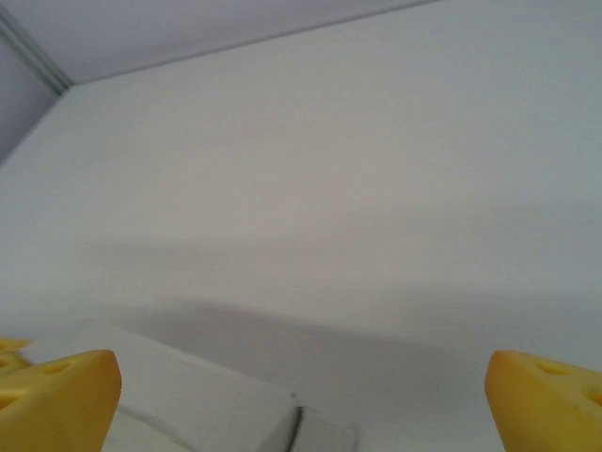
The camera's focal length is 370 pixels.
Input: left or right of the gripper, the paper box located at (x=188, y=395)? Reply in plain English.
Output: The paper box located at (x=188, y=395) is positioned to the gripper's left.
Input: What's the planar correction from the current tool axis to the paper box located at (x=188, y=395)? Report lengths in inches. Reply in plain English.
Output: The in-plane displacement from the gripper axis to the paper box located at (x=188, y=395) amounts to 2.1 inches left and 2.8 inches down.
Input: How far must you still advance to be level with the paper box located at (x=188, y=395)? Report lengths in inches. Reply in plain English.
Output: Ignoring sideways offset, the paper box located at (x=188, y=395) is ahead of the fingertips along the gripper's pointing direction by 1.9 inches.
